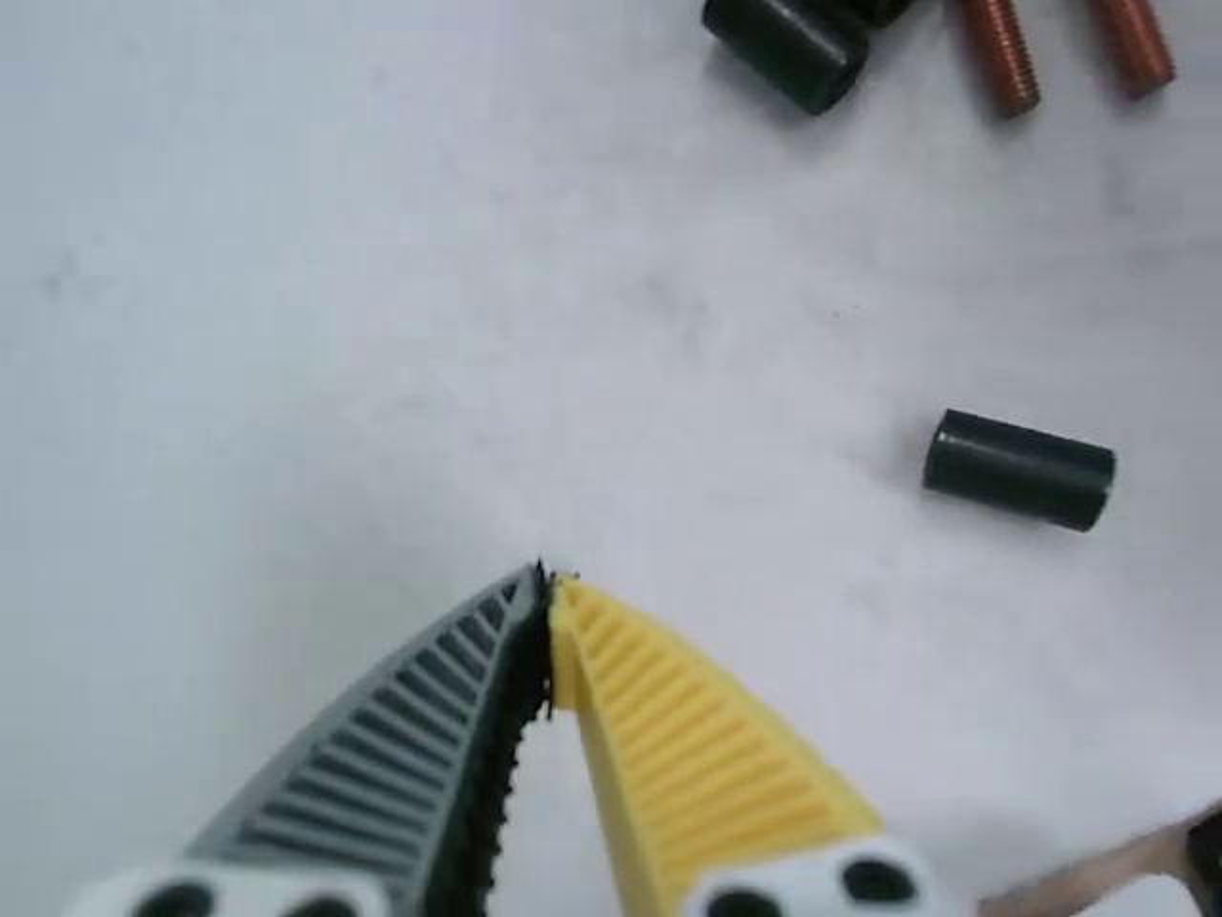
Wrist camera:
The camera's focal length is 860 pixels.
[request] narrower than 4 cm, the lone black sleeve located at (1018, 469)? Write 1 for yes and 0 for no.
[reply] 1
[request] How far away does the lone black sleeve located at (1018, 469) sit from the point where this was shot?
[reply] 17.3 cm
